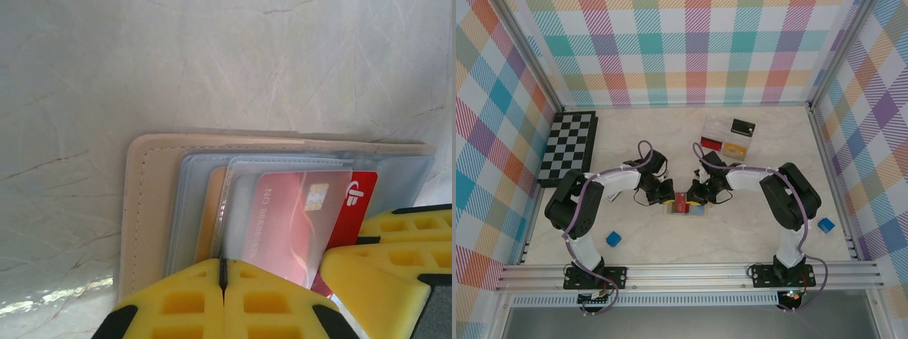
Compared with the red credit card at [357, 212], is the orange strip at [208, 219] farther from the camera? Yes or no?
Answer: no
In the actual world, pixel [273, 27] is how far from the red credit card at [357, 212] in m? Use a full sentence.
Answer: The real-world distance between pixel [273, 27] and the red credit card at [357, 212] is approximately 0.077 metres.
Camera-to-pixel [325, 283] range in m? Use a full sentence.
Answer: From where the picture was taken, pixel [325, 283] is about 0.126 metres away.
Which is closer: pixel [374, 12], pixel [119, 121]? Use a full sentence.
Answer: In this photo, of pixel [374, 12] and pixel [119, 121], the one closer to the camera is pixel [119, 121].
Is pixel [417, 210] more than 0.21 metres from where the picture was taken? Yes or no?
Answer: no
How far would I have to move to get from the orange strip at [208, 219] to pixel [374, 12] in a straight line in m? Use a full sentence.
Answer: Pixel [374, 12] lies at a distance from the orange strip at [208, 219] of about 0.085 metres.
